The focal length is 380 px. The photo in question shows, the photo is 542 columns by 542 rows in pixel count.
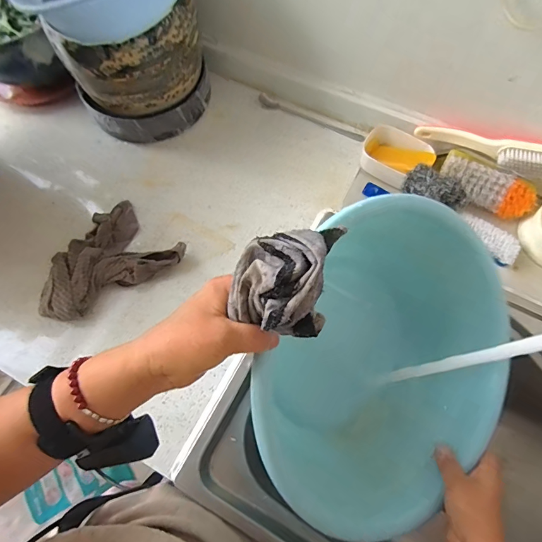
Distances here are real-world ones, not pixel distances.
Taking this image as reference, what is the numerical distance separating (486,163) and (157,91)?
497mm

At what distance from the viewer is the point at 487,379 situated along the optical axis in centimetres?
48.0

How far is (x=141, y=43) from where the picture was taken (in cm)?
49.9

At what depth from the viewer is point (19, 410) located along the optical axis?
0.297 m

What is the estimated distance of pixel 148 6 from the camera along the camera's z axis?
20.10 inches

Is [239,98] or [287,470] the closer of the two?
[287,470]

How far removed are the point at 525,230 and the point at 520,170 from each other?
8.7 cm

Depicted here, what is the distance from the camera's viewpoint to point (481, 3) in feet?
1.433

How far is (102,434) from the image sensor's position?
314 millimetres

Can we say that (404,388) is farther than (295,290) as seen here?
Yes

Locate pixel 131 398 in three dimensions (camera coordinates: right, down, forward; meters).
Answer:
(-0.109, 0.100, 0.300)

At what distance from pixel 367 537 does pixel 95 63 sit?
2.120 ft

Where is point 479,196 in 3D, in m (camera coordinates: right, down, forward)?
(0.309, -0.111, 0.567)

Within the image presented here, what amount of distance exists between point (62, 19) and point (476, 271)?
591 mm

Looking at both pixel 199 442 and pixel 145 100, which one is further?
pixel 145 100

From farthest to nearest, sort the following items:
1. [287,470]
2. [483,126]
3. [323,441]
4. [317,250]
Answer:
1. [483,126]
2. [323,441]
3. [287,470]
4. [317,250]

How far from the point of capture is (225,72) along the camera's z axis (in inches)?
25.98

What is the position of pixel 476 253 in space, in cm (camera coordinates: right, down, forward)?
(23.9, -2.0, 44.4)

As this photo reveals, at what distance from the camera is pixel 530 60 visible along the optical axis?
0.464 m

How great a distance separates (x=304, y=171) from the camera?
0.624 meters

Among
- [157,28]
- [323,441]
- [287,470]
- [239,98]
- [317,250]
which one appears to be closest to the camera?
[317,250]

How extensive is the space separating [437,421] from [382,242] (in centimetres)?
24.4

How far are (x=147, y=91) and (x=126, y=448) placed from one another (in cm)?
48.2
